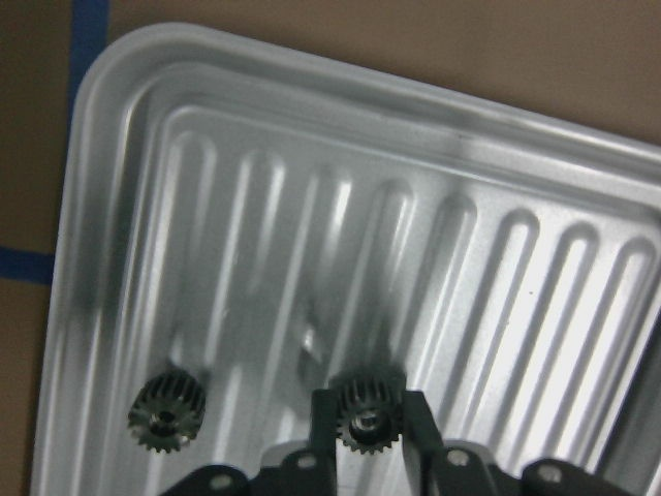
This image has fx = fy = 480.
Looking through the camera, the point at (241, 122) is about 14.0cm away.
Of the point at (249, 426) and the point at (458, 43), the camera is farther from the point at (249, 426).
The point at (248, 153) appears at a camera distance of 14.2cm.
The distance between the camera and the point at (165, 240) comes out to 14.6cm.
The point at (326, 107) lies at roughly 14.0cm from the camera.
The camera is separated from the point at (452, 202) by 14.8cm.
